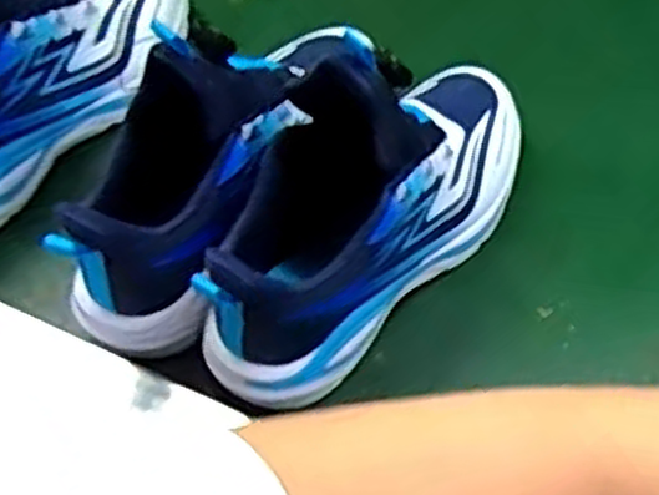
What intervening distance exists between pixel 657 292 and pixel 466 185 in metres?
0.145

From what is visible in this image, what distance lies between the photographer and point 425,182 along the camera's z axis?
57.5 centimetres

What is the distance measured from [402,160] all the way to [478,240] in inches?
4.52

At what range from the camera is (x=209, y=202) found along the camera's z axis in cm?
56.2

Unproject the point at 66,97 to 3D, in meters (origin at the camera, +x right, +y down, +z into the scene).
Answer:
(-0.175, -0.099, 0.679)

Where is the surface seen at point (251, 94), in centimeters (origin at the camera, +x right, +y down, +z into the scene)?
(-4.3, -8.5, 55.3)

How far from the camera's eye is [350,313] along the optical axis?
55.8cm

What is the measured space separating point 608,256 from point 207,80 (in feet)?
0.935

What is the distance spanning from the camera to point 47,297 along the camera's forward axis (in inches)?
24.47

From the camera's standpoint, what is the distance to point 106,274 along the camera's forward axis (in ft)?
1.799

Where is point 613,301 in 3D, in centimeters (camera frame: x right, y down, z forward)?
(18.5, 3.5, 61.3)

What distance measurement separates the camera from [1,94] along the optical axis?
2.071 feet

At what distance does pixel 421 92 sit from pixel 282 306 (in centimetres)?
21.6

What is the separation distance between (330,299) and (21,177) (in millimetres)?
245

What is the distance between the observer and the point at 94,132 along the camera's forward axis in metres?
0.708

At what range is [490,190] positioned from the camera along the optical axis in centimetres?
63.4

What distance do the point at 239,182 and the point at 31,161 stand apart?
0.169 metres

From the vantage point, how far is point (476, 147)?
0.626 m
